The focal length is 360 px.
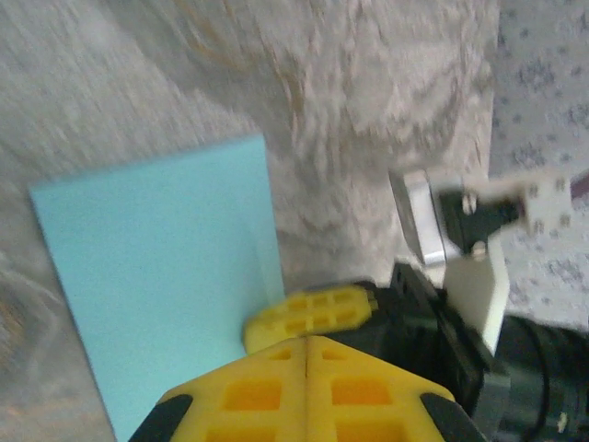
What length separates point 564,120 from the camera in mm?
497

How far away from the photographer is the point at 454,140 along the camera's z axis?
375 millimetres

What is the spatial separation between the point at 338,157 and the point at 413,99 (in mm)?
113

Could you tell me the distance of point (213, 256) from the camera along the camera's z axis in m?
0.16

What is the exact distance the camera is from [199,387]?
0.07 metres

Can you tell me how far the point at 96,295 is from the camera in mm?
125

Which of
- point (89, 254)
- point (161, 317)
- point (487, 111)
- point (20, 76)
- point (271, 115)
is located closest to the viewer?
point (20, 76)

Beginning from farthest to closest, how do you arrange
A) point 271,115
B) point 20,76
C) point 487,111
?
point 487,111, point 271,115, point 20,76

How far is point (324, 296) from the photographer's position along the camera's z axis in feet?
0.61

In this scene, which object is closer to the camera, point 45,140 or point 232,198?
point 45,140

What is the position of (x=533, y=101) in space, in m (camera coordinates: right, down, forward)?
(0.338, -0.173, 0.515)

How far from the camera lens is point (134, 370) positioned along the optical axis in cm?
14.0

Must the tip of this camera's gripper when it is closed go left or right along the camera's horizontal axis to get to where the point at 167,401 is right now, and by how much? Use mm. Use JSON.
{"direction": "left", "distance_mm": 24}

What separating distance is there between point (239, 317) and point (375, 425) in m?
0.13

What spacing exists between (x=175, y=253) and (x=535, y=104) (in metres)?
0.57

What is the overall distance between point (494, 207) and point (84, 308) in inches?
5.97

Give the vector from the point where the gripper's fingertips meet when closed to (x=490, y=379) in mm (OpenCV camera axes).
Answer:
(65, 20, 31)

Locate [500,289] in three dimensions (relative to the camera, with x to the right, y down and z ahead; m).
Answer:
(0.079, 0.027, 0.141)

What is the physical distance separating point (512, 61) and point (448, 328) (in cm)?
51.7

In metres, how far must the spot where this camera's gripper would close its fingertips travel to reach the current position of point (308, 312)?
0.08

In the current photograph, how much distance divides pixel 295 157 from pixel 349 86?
0.07m

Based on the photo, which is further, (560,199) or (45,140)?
(560,199)

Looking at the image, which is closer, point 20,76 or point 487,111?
point 20,76

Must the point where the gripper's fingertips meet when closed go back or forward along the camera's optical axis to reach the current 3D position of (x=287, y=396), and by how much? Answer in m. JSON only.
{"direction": "back", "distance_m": 0.030}

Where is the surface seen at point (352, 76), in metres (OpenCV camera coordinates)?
(0.033, -0.090, 0.224)

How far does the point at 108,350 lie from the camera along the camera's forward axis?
5.16 inches

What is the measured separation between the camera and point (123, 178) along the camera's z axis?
0.417 feet
